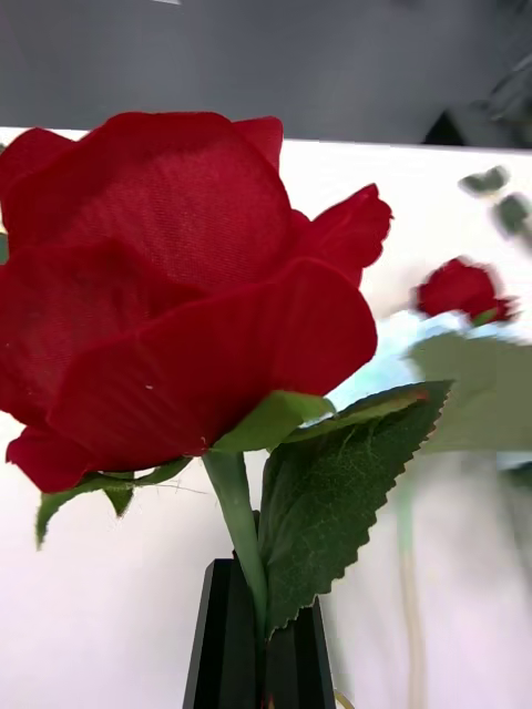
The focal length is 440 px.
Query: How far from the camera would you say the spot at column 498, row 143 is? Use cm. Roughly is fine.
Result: 202
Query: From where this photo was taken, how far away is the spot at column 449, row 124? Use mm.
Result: 2002
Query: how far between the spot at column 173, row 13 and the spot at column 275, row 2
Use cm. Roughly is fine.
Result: 72
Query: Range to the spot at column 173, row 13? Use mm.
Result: 1991
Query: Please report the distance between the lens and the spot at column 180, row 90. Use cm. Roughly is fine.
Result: 177
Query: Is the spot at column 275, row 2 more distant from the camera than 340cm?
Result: no
